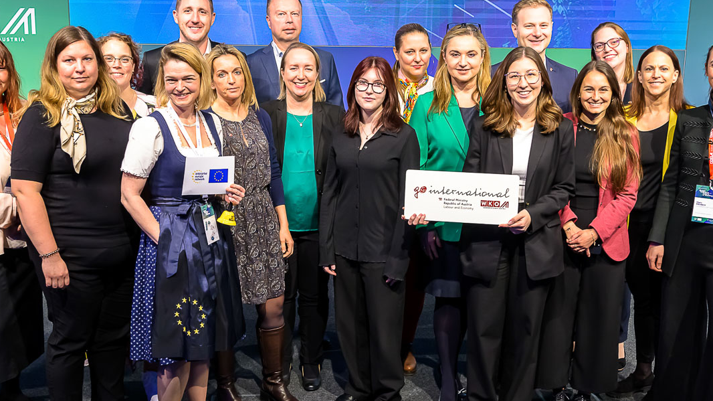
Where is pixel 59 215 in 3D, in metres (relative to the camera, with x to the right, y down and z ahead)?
(-1.21, 0.06, 2.56)

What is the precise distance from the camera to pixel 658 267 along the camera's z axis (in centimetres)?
308

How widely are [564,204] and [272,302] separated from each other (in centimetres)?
146

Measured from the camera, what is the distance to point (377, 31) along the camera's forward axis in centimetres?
546

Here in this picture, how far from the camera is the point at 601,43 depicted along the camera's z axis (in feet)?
12.3

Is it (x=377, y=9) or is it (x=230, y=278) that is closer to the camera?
(x=230, y=278)

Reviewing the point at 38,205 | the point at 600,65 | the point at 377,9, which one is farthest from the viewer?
the point at 377,9

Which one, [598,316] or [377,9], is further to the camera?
[377,9]

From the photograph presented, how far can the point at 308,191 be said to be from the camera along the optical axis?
10.8ft

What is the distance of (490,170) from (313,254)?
1.07 m

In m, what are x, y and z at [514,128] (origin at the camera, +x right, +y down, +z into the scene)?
(0.70, -0.32, 2.88)

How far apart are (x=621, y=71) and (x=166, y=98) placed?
8.59 ft

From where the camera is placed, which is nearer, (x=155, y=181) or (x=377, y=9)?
(x=155, y=181)

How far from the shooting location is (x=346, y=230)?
10.1ft

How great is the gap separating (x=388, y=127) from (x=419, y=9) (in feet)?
9.14

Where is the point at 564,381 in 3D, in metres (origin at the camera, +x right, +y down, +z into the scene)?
(1.01, 0.88, 3.16)

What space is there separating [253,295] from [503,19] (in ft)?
12.1

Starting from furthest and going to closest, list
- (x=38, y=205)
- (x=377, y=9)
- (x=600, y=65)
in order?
1. (x=377, y=9)
2. (x=600, y=65)
3. (x=38, y=205)

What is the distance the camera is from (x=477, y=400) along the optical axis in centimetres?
311

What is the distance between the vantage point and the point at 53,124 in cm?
245

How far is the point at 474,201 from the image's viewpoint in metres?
2.82

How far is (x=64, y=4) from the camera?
202 inches

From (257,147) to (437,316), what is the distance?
1.24 metres
